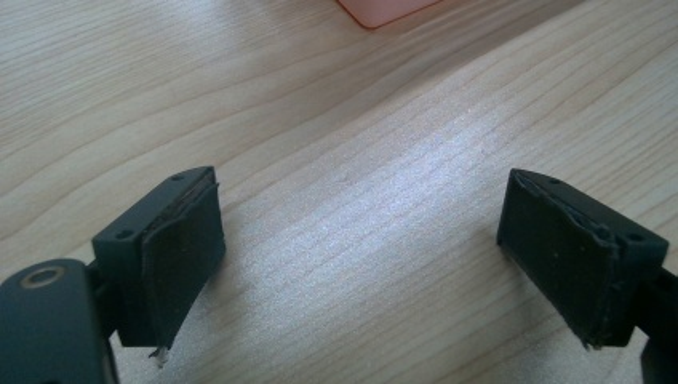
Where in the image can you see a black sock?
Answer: I can't see the black sock here.
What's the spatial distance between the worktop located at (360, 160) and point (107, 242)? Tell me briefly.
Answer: I'd say 3.1 inches.
